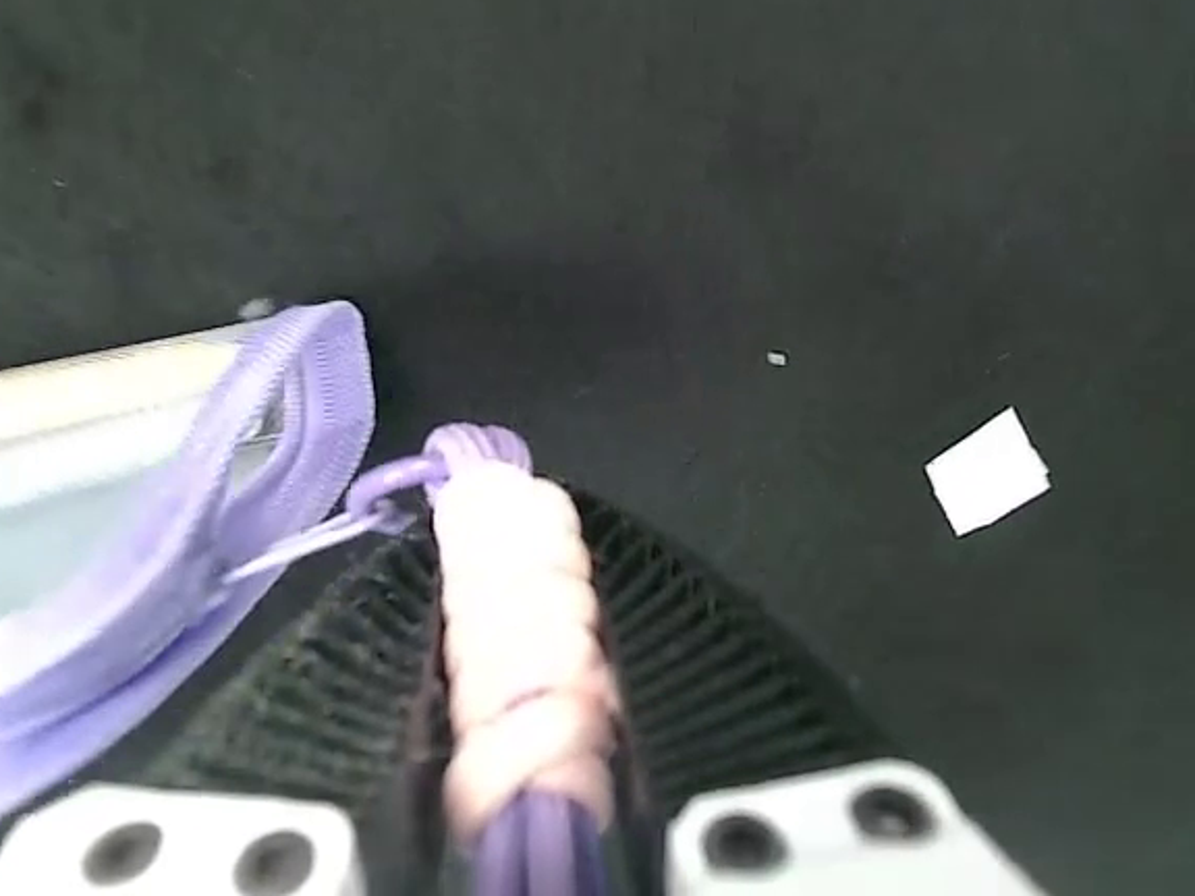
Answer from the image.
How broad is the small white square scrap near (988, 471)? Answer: ~2.6 cm.
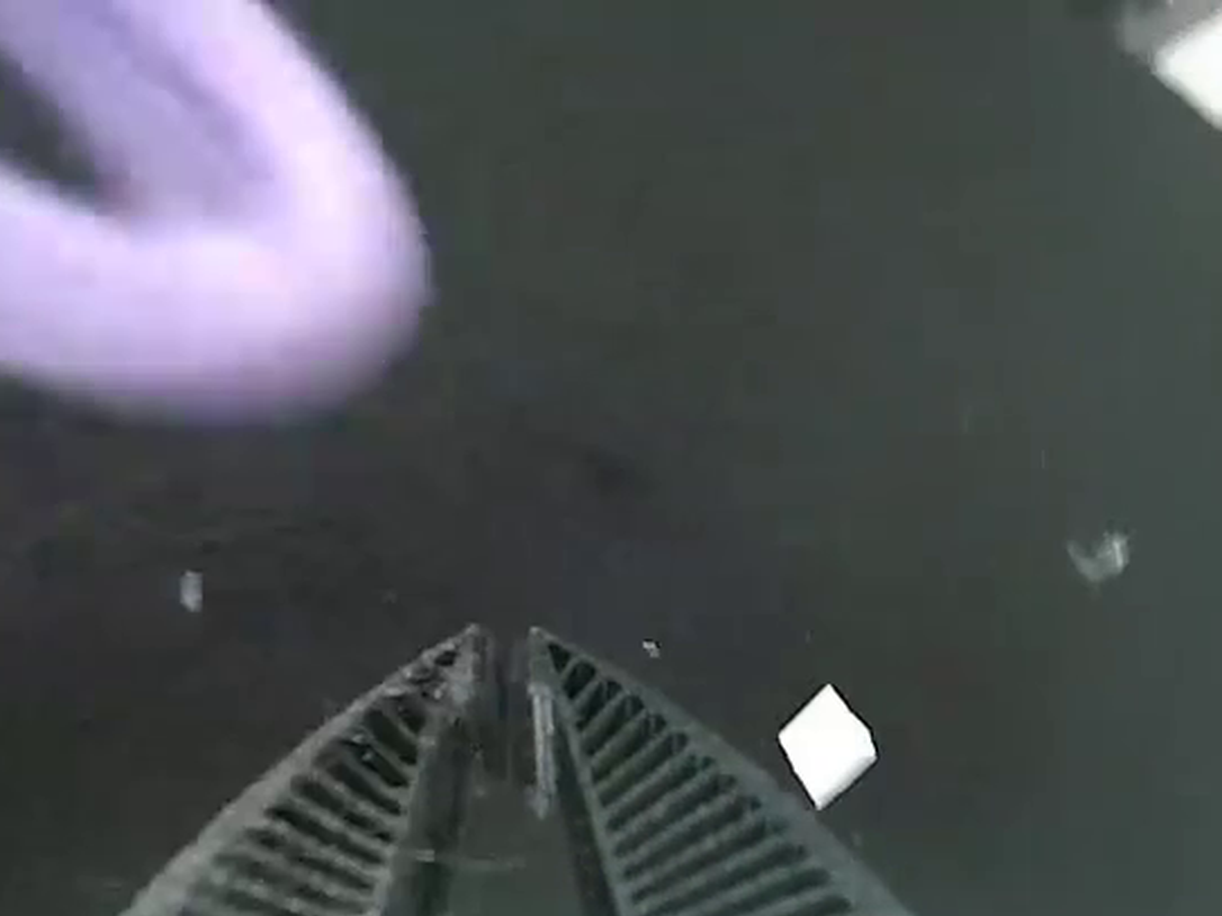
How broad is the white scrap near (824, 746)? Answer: ~2.5 cm.
